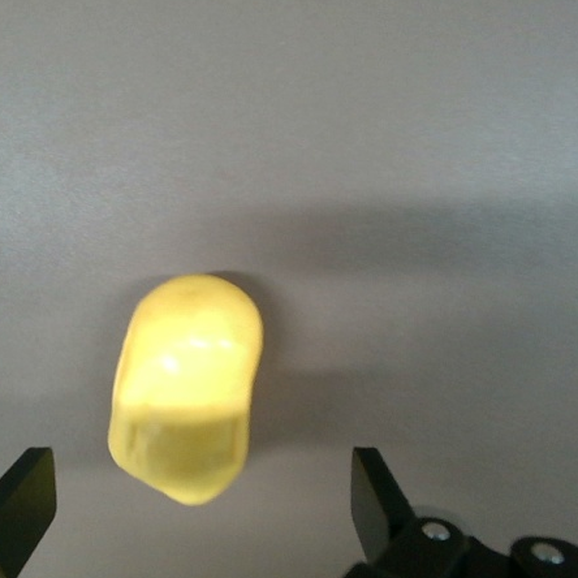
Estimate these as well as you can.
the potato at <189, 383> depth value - 0.185 m.
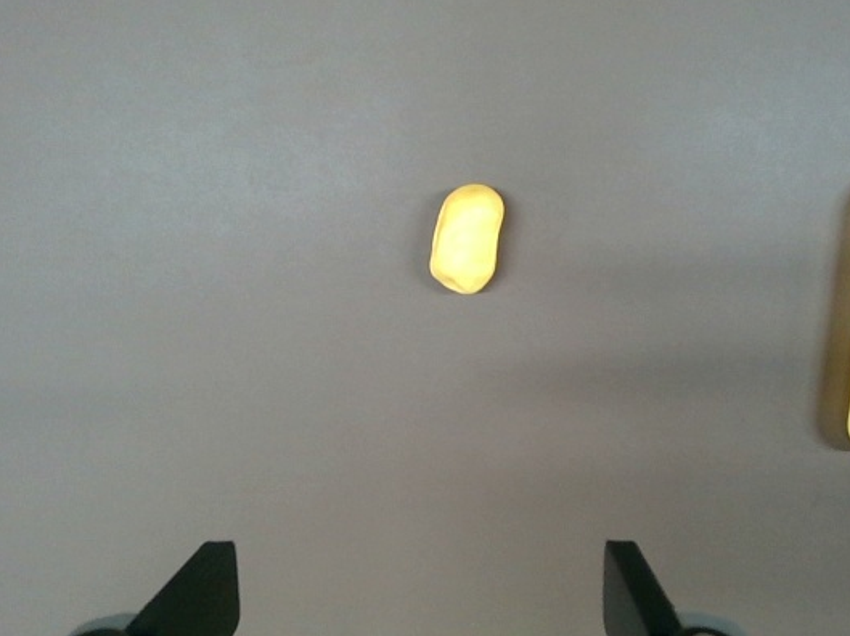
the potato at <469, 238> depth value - 0.523 m.
